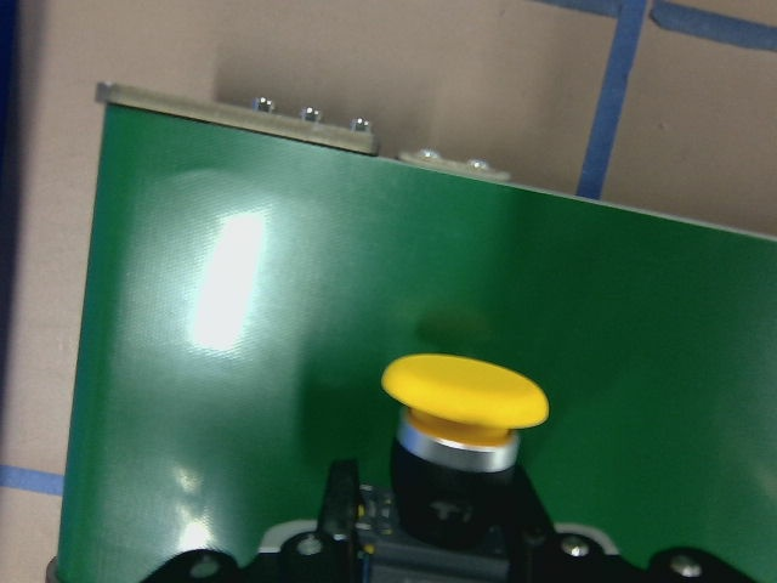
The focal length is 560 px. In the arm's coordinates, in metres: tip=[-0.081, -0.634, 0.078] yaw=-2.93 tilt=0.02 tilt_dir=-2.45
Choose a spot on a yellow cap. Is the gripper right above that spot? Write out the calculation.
Yellow cap: at (465, 391)
Where the gripper would land: (435, 495)
Error right in the image ≈ 0.007 m
Error up in the image ≈ 0.035 m
Image right, in the arm's axes = (cos(yaw), sin(yaw)) = (cos(-2.93), sin(-2.93)) = (-0.978, -0.210)
Image up, in the arm's axes = (-sin(yaw), cos(yaw)) = (0.210, -0.978)
Move = error right × image right + error up × image up = 0.007 × (-0.978, -0.210) + 0.035 × (0.210, -0.978) = (0.001, -0.036) m
Target = tip + move = (-0.081, -0.634) + (0.001, -0.036) = (-0.080, -0.670) m
Distance to move = √(0.001² + (-0.036)²) = 0.036 m
Lined up (within 0.02 m)? 0.036 ≥ 0.02, so no
